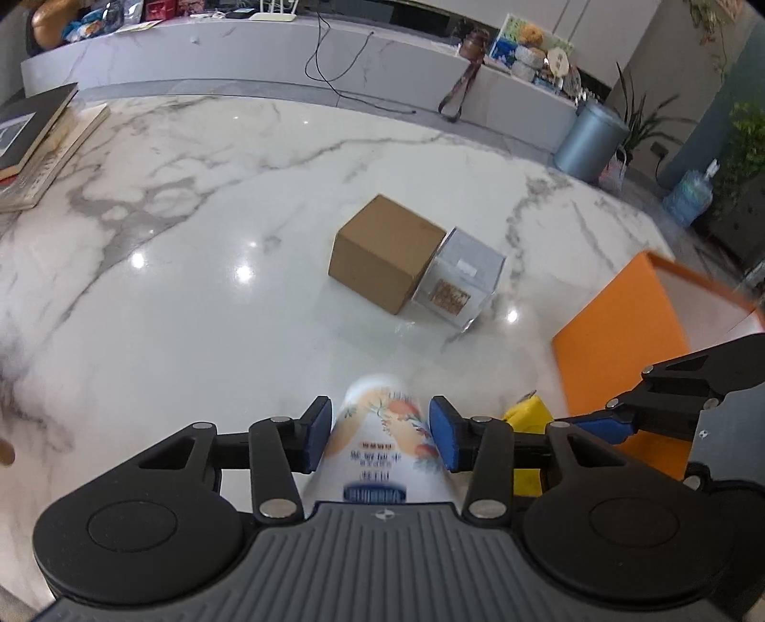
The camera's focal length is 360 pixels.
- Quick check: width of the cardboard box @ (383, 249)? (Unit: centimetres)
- 6.0 centimetres
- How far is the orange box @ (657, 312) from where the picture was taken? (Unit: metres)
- 0.173 metres
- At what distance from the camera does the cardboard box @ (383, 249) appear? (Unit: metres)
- 0.224 metres
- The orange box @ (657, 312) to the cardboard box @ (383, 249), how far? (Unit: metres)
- 0.181 metres
